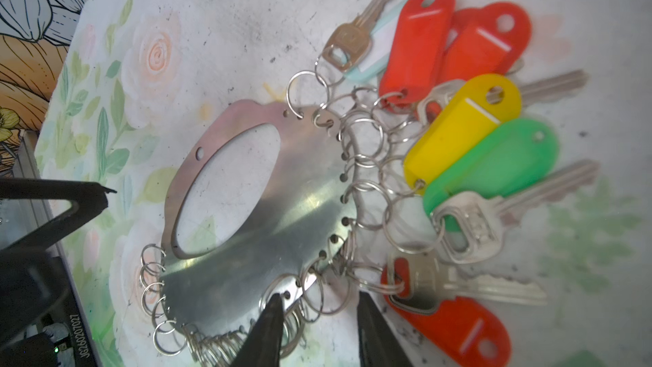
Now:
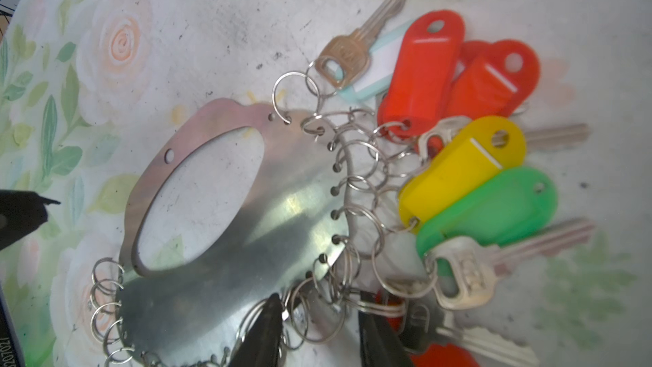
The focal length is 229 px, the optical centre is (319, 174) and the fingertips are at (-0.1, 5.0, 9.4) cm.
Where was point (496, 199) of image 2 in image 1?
[495, 152]
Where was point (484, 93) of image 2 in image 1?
[477, 55]
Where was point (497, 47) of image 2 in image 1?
[487, 11]
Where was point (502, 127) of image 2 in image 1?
[496, 84]
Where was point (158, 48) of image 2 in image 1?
[186, 55]
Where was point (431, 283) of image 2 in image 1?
[437, 241]
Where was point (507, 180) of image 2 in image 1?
[505, 133]
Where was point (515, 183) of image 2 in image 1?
[514, 135]
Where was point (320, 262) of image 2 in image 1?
[332, 242]
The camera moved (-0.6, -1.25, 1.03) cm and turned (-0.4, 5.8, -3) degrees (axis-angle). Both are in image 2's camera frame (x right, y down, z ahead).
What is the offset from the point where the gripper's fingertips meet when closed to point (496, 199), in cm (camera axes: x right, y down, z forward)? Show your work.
Match in image 1: (495, 152)
Lens distortion: small
Corrected for the turn = (495, 152) rotated by (0.4, -5.8, 3) degrees = (462, 160)
Disparity in y = 160 − 199 = -39 px
Pixels from centre = 160 − 174 = -14 px
Depth = (focal length × move down − pixels from centre × move ahead) / disparity = (229 × (-1.25) − (-14) × 1.03) / (-39) = (-286.25 − (-14.42)) / (-39) = -271.83 / (-39) = 7.0 cm
Right of the camera = (x − centre x) × depth / focal length = (496 − 319) × 7.0 / 229 = 5.4 cm
Down from the camera = (y − centre y) × depth / focal length = (199 − 174) × 7.0 / 229 = 0.8 cm
Offset = (right, down, depth) − fingertips = (5.4, 0.8, 7.0) − (-0.1, 5.0, 9.4) = (5.5, -4.2, -2.4) cm
Would the fingertips close on that exact spot? no
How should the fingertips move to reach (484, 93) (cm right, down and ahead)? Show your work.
Match in image 1: (477, 55)
Lens distortion: small
Corrected for the turn = (477, 55) rotated by (0.4, -5.8, 3) degrees = (451, 68)
Disparity in x = 451 − 484 = -33 px
Pixels from centre = 451 − 319 = 132 px
Depth = (focal length × move right − pixels from centre × move ahead) / disparity = (229 × (-0.6) − 132 × 1.03) / (-33) = (-137.4 − 135.96) / (-33) = -273.36 / (-33) = 8.3 cm
Right of the camera ≈ 6.0 cm
Down from the camera ≈ -2.7 cm
Offset = (right, down, depth) − fingertips = (6.0, -2.7, 8.3) − (-0.1, 5.0, 9.4) = (6.1, -7.7, -1.1) cm
Would the fingertips close on that exact spot? no
